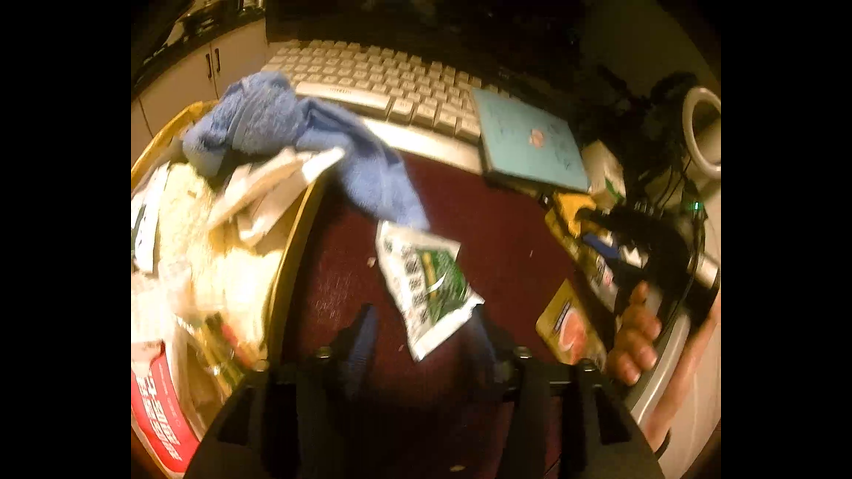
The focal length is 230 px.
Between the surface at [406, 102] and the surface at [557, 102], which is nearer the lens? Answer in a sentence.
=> Measured from the camera, the closer of the surface at [557, 102] and the surface at [406, 102] is the surface at [406, 102].
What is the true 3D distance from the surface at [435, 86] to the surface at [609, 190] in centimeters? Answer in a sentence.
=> The real-world distance between the surface at [435, 86] and the surface at [609, 190] is approximately 25 cm.
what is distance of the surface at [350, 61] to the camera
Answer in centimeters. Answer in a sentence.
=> The camera is separated from the surface at [350, 61] by 19 cm.
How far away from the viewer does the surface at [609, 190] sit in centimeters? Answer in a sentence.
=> In camera coordinates, the surface at [609, 190] has a depth of 21 cm.
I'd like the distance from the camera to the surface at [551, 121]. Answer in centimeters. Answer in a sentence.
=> The estimated depth of the surface at [551, 121] from the camera is 22 cm.
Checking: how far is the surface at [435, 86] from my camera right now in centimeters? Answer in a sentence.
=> The camera depth at the surface at [435, 86] is 20 cm.
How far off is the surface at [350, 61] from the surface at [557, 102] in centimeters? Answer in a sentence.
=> Taking depth into account, the surface at [557, 102] and the surface at [350, 61] are 30 cm apart.
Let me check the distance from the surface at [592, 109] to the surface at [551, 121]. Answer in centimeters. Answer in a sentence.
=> Measured in 3D, the distance from the surface at [592, 109] to the surface at [551, 121] is 13 cm.
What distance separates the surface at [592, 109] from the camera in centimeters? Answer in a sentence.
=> The surface at [592, 109] has a depth from the camera of 24 cm.
